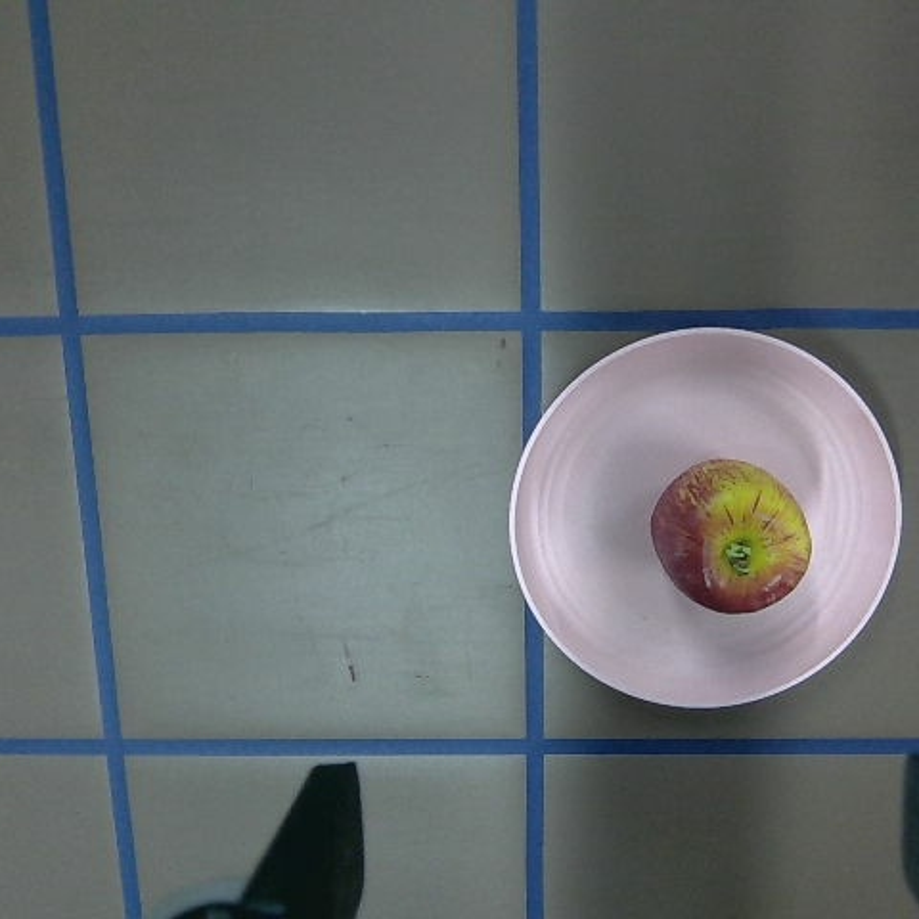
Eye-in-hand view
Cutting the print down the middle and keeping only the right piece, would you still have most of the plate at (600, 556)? yes
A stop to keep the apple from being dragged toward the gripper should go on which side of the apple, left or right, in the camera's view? left
